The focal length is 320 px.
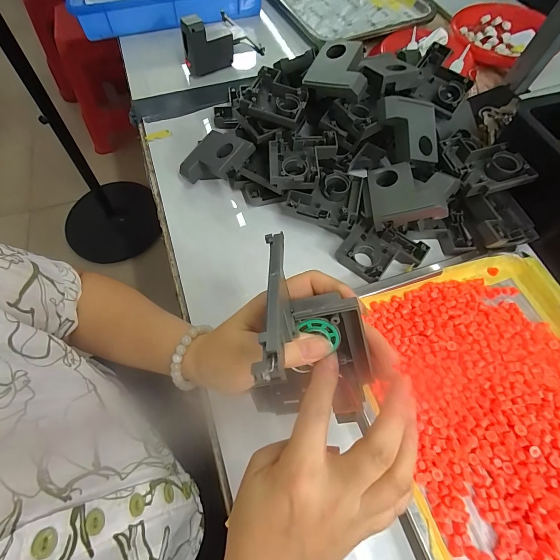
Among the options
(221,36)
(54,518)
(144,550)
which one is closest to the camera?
(54,518)

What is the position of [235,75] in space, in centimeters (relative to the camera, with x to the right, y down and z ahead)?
(-8.2, -37.5, 55.0)

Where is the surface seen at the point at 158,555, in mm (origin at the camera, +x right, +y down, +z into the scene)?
(-84, 185, 225)

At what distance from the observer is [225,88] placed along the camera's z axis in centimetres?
50.9

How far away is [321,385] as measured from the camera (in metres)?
0.211

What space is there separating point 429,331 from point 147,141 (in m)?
0.454

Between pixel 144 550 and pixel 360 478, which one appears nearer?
pixel 360 478

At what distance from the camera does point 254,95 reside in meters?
0.382

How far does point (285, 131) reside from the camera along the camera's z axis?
1.312 ft

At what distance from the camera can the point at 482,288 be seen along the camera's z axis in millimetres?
390

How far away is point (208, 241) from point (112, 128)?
144.2 centimetres

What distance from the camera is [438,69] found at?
0.438 metres

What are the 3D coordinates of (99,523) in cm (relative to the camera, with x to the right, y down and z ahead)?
(-11.2, 14.8, 19.9)

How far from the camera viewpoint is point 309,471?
0.189m

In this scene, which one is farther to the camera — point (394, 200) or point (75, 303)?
point (394, 200)

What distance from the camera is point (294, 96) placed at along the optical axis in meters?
0.397

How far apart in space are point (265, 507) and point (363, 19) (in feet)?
2.595

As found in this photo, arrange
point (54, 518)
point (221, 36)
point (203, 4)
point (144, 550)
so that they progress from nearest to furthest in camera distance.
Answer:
point (54, 518)
point (144, 550)
point (221, 36)
point (203, 4)

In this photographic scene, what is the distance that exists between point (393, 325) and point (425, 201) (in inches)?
5.37

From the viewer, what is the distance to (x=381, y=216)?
14.64 inches

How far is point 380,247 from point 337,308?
0.238m

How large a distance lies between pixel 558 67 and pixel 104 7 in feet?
2.768
